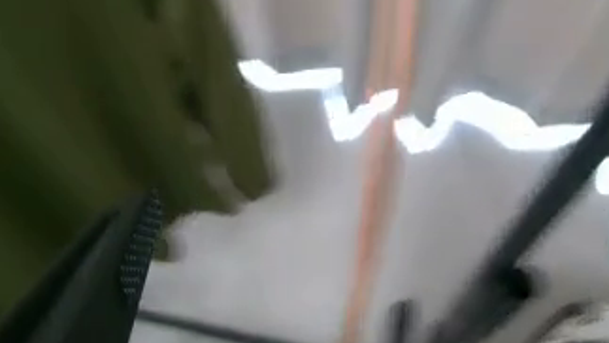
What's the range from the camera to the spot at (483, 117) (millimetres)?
About 1230 millimetres from the camera.
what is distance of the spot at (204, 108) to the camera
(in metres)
About 0.58 metres from the camera.
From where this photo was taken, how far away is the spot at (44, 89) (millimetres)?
I'd say 448 millimetres.
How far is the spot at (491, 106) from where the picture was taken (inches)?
It's 48 inches away.
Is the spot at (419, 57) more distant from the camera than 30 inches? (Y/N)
Y
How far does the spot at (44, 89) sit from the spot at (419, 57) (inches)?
~30 inches
